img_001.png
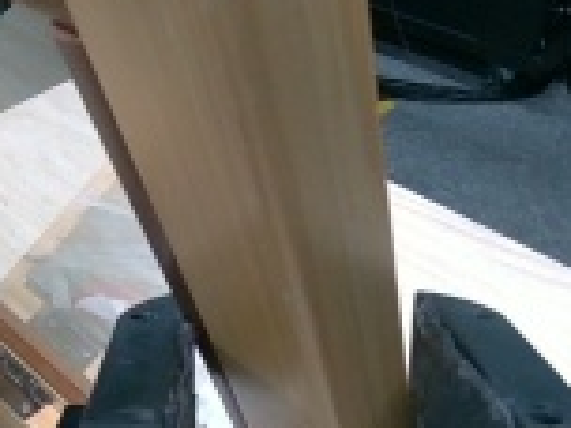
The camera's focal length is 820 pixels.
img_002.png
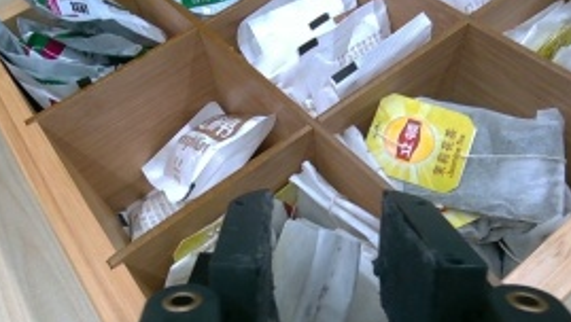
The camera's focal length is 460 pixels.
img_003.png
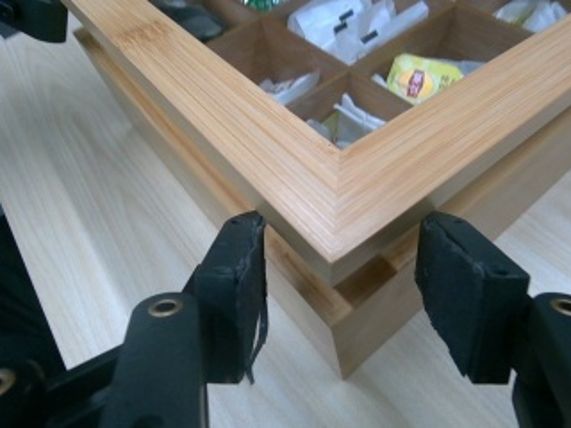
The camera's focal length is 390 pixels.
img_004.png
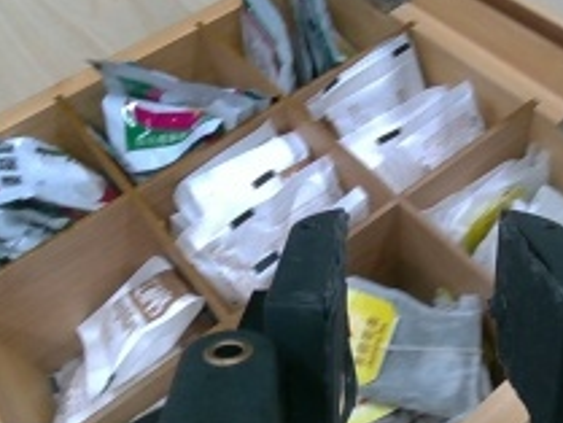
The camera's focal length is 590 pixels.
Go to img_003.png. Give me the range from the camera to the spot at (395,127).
The spot at (395,127) is at a depth of 9.8 cm.
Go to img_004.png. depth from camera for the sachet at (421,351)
The sachet at (421,351) lies at roughly 18.2 cm from the camera.
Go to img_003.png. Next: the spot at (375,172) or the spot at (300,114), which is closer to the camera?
Of the spot at (375,172) and the spot at (300,114), nearest the camera position is the spot at (375,172).
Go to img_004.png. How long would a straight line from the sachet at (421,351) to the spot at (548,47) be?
A straight line from the sachet at (421,351) to the spot at (548,47) would be 12.8 cm long.
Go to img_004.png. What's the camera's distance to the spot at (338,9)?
Measured from the camera, the spot at (338,9) is 29.2 cm away.
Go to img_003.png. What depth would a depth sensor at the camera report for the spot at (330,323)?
Relative to the camera, the spot at (330,323) sits at a depth of 10.9 cm.
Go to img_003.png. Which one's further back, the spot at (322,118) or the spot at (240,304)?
Between the spot at (322,118) and the spot at (240,304), the one lying at greater depth is the spot at (322,118).
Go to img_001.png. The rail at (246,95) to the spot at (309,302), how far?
The actual distance between the rail at (246,95) and the spot at (309,302) is close to 2.2 cm.
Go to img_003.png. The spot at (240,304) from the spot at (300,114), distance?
The vector from the spot at (240,304) to the spot at (300,114) has a length of 10.9 cm.
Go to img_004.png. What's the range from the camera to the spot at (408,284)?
The spot at (408,284) is at a depth of 21.9 cm.
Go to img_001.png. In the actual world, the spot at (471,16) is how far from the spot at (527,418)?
Taking depth into account, the spot at (471,16) and the spot at (527,418) are 173.8 cm apart.
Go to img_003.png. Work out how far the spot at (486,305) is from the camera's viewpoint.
The distance between the lens and the spot at (486,305) is 6.7 cm.
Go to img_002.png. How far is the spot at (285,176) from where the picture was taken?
Relative to the camera, the spot at (285,176) sits at a depth of 14.3 cm.
